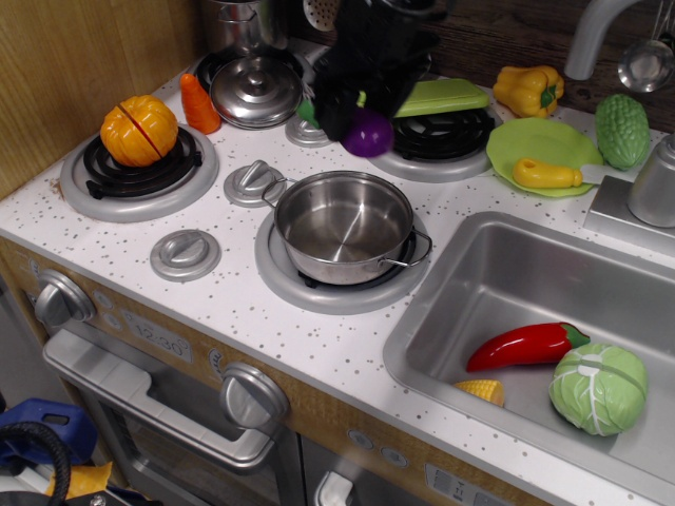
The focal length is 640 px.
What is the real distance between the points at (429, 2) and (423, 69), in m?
0.081
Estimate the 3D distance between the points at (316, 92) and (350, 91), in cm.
2.2
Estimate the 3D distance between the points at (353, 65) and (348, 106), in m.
0.030
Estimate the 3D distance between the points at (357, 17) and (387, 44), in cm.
2.6
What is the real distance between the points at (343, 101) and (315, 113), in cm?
4.0
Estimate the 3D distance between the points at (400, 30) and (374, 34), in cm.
1.6
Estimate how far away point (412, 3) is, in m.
0.370
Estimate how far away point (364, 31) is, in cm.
39.8
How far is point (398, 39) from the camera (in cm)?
39.8
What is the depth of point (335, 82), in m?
0.407
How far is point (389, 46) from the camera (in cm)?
39.9
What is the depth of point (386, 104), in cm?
46.1
